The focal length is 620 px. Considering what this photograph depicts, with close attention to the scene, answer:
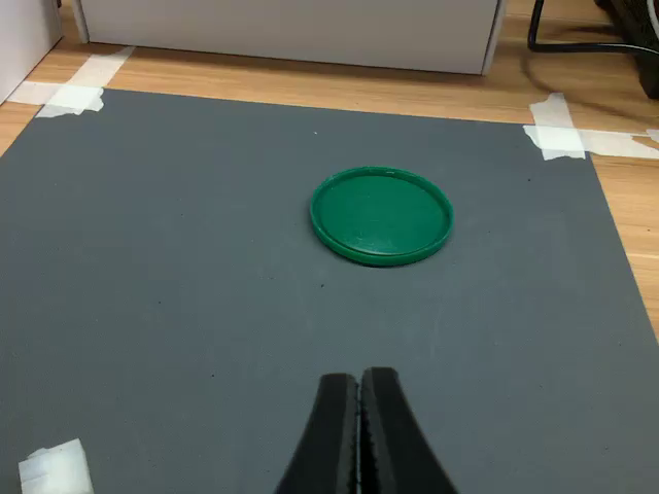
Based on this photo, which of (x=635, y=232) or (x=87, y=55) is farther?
(x=87, y=55)

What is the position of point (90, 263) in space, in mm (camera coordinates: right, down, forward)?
(-133, 9, 348)

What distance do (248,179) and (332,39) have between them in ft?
0.60

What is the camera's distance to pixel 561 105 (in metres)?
0.51

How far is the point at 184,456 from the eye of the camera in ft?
0.88

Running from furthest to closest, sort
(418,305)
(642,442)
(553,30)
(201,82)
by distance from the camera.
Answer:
1. (553,30)
2. (201,82)
3. (418,305)
4. (642,442)

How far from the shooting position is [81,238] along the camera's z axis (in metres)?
0.36

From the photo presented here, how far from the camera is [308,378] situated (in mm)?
300

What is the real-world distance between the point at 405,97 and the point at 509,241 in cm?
17.9

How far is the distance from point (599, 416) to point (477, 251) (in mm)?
116

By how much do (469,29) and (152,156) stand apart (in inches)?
10.83

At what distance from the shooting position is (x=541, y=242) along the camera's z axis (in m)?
0.38

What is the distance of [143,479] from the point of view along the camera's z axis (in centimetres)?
26.0

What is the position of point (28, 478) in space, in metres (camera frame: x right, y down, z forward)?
(-0.123, 0.093, 0.256)

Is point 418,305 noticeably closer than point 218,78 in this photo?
Yes

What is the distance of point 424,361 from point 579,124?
27.3 centimetres

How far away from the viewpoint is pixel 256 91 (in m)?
0.50

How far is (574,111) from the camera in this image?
499 millimetres

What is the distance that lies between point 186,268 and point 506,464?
0.632 ft

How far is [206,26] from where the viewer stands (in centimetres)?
52.8

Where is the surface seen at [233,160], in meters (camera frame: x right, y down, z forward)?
(-0.067, -0.060, 0.427)

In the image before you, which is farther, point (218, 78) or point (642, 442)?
point (218, 78)

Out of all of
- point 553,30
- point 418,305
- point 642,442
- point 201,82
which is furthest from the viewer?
point 553,30
